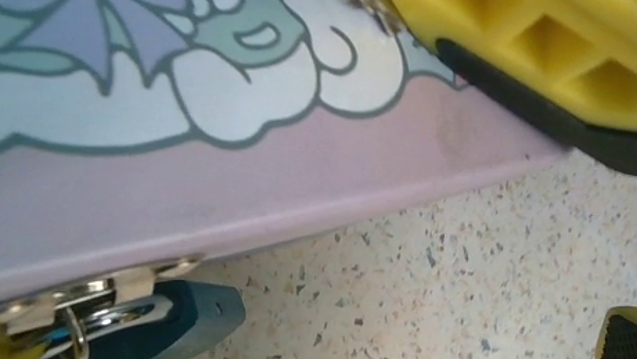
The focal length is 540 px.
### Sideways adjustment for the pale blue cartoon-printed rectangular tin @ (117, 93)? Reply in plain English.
The sideways correction needed to align the end effector with the pale blue cartoon-printed rectangular tin is 2.0 cm to the left.

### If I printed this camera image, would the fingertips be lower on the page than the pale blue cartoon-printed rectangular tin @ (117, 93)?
Yes.

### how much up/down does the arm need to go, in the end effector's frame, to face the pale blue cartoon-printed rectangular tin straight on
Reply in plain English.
To line the gripper up with the pale blue cartoon-printed rectangular tin in its own frame, it must move 5.4 cm up.

